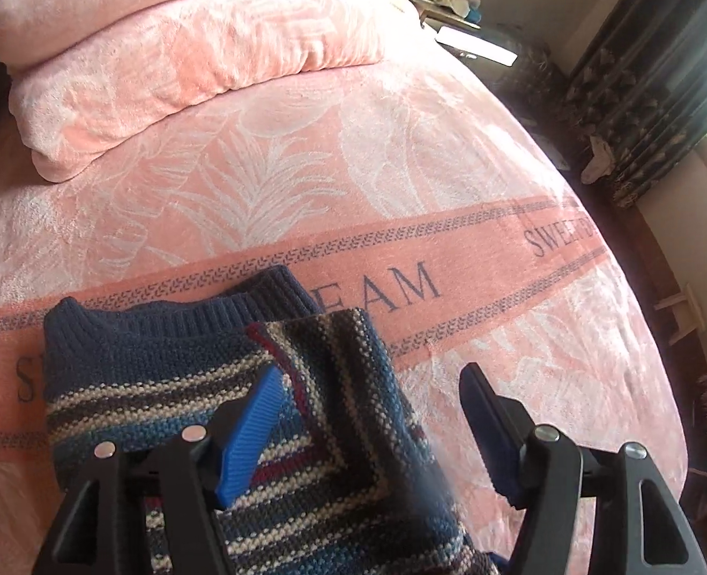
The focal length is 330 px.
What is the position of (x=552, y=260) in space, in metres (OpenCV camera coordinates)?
(0.300, -0.041, 0.436)

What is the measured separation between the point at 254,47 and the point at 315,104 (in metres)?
0.136

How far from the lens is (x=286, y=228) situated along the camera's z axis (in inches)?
12.79

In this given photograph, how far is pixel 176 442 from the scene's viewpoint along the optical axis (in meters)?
0.067

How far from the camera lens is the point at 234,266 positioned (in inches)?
11.49

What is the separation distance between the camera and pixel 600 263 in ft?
1.615

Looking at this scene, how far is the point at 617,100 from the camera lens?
1437 mm

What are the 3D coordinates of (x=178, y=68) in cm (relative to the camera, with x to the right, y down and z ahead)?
(-20.6, -25.2, 28.1)

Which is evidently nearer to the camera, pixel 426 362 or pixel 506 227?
pixel 426 362

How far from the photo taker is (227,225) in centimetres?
30.9

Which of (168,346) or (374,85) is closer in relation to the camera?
(168,346)

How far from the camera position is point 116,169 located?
303mm

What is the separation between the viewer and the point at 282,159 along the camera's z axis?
366 millimetres

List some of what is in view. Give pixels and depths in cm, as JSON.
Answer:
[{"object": "pink bedspread", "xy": [315, 178], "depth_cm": 36.5}, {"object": "nightstand", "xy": [443, 14], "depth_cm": 104.8}]

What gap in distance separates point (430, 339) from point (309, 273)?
0.432 feet

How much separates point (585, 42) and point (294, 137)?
103.15 inches

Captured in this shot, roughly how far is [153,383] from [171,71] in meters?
0.333

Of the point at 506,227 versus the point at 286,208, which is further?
the point at 506,227
